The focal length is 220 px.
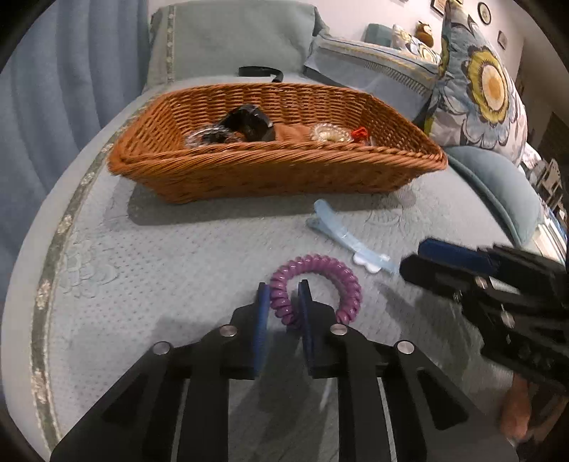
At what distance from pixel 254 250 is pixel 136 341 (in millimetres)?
100

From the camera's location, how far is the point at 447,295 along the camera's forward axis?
83mm

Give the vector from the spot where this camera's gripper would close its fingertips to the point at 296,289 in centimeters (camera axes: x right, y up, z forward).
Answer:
(0.8, 0.1, 0.1)

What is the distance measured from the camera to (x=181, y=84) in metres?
0.617

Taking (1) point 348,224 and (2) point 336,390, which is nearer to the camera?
(2) point 336,390

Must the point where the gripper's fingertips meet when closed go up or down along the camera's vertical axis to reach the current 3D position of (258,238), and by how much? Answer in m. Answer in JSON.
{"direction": "up", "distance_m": 0.033}

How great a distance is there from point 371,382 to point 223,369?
0.047m

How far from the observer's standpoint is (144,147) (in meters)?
0.150

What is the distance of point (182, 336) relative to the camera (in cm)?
10.5

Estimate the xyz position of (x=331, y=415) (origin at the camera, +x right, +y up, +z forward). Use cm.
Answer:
(2.5, -9.5, 8.4)

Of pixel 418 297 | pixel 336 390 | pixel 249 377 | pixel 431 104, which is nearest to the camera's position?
pixel 249 377

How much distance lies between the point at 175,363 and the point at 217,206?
131 mm

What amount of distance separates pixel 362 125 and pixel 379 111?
3.6cm

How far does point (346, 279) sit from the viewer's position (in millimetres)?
131

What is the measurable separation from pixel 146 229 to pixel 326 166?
0.145 m

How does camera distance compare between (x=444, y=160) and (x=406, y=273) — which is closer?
(x=406, y=273)

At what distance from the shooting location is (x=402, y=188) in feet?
0.714

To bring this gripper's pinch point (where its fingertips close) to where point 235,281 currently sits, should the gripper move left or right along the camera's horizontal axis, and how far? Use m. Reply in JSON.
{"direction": "left", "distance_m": 0.030}

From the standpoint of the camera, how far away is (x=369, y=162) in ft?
0.430

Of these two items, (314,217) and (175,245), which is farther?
(314,217)

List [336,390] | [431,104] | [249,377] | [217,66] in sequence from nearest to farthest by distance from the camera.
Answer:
[249,377] < [336,390] < [431,104] < [217,66]

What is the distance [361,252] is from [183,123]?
0.253 m

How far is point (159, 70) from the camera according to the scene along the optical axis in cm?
63.8

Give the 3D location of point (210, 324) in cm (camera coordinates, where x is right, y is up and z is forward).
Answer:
(-4.2, -5.1, 11.2)

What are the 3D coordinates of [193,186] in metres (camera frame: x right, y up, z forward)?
(-0.065, 0.035, 0.147)

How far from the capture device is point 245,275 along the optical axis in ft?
0.442

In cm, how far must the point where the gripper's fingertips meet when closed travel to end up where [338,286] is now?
3.5
